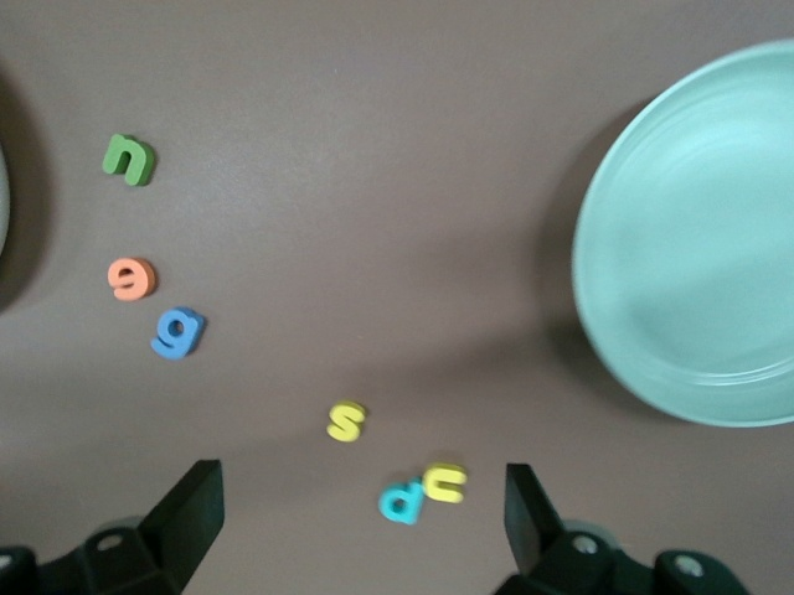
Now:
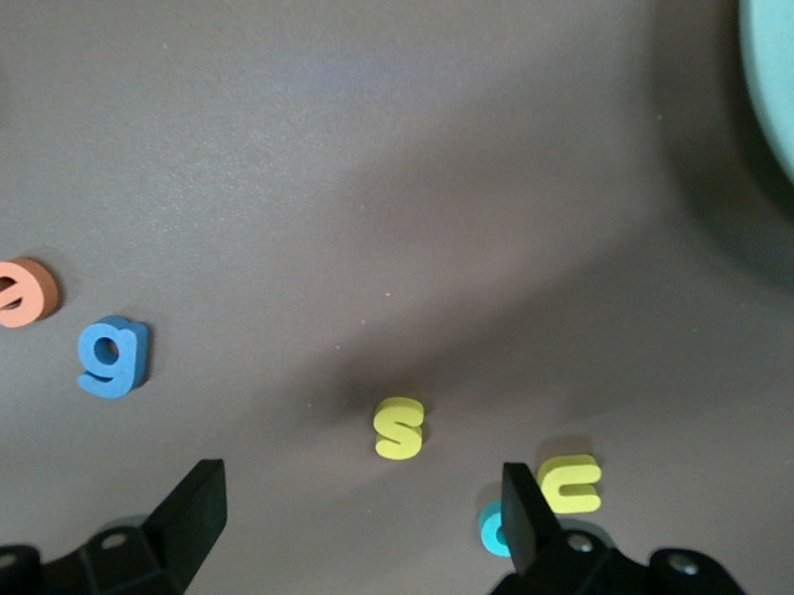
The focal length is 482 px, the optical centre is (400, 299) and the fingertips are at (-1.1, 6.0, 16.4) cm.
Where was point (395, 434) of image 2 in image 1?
[342, 424]
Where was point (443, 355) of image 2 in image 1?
[385, 381]
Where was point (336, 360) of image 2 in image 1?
[317, 369]
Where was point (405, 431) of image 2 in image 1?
[349, 424]
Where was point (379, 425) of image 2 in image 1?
[334, 416]
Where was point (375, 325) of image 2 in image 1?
[347, 353]
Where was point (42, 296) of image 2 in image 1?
[147, 285]
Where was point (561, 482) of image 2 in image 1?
[439, 479]
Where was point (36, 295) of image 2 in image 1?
[143, 283]
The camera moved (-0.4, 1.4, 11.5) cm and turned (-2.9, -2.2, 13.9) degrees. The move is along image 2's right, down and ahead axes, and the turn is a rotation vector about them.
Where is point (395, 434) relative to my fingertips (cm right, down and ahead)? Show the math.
Match in image 1: (342, 424)
Lens distortion: small
With the camera's turn undone = (342, 424) rotated by (2.9, 2.2, -13.9) degrees = (389, 406)
Shift in y = 406 − 434 = -28 px
Pixels from centre = 406 − 299 = 107 px
Depth = (focal length × move down − pixels from centre × move ahead) / shift = (482 × 1.4 − 107 × 11.5) / (-28) = (674.8 − 1230.5) / (-28) = -555.7 / (-28) = 19.8 cm
Right of the camera = (x − centre x) × depth / focal length = (395 − 400) × 19.8 / 482 = -0.2 cm
Down from the camera = (y − centre y) × depth / focal length = (434 − 299) × 19.8 / 482 = 5.5 cm
From the fingertips = (right, down, depth) − fingertips = (-0.2, 5.5, 19.8) − (-1.1, 6.0, 16.4) = (0.9, -0.5, 3.4) cm
Between the fingers? no
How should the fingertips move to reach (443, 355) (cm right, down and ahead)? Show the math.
Match in image 1: (385, 381)
Lens distortion: small, but the shift is too small to rely on once the turn is undone
Estimated depth ≈ 19.1 cm
Right of the camera = (x − centre x) × depth / focal length = (443 − 400) × 19.1 / 482 = 1.7 cm
Down from the camera = (y − centre y) × depth / focal length = (355 − 299) × 19.1 / 482 = 2.2 cm
From the fingertips = (right, down, depth) − fingertips = (1.7, 2.2, 19.1) − (-1.1, 6.0, 16.4) = (2.8, -3.8, 2.7) cm
Between the fingers? no
